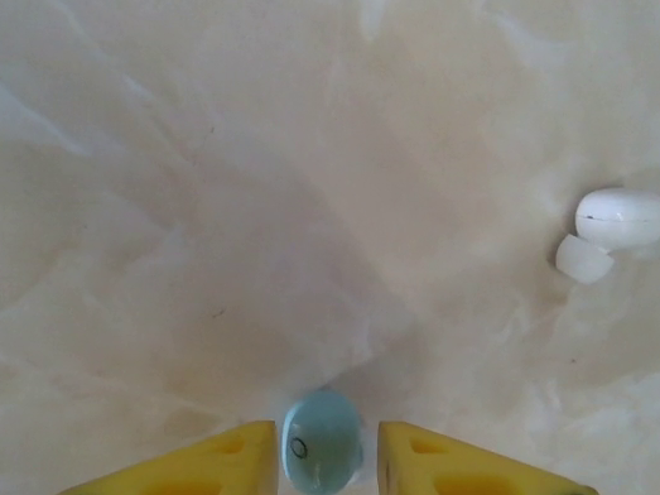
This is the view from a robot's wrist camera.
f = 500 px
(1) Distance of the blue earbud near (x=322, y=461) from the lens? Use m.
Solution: 0.095 m or so.
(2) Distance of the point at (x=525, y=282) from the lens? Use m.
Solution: 0.121 m or so.
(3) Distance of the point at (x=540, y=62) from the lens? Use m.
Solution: 0.103 m or so.
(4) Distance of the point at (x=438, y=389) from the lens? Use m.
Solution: 0.120 m or so.
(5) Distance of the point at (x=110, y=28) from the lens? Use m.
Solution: 0.070 m or so.
